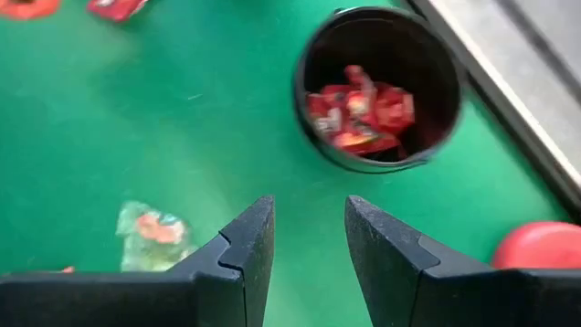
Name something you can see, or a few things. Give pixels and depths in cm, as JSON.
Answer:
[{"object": "pale green candy", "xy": [154, 231], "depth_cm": 32.8}, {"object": "black cup", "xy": [382, 86], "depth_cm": 33.5}]

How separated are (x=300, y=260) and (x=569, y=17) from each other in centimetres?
183.6

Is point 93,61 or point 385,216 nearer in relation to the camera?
point 385,216

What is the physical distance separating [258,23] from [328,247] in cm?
29.3

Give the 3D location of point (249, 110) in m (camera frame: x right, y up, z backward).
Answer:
(-0.050, 0.065, -0.363)

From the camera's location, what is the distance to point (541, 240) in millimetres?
329

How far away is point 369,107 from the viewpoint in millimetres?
313

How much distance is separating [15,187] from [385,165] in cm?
40.3

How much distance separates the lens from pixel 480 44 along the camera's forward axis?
1329mm

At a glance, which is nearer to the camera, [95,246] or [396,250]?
[396,250]

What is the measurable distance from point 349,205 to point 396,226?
0.03 m

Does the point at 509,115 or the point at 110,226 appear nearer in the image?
the point at 110,226

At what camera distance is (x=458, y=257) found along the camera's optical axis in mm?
64

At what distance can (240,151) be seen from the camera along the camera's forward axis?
35.4 cm

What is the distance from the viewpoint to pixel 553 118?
1.28 m

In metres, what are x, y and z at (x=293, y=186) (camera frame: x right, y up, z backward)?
(0.004, -0.027, -0.350)

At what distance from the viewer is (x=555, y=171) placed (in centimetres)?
35.4

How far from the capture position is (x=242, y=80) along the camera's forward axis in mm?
369
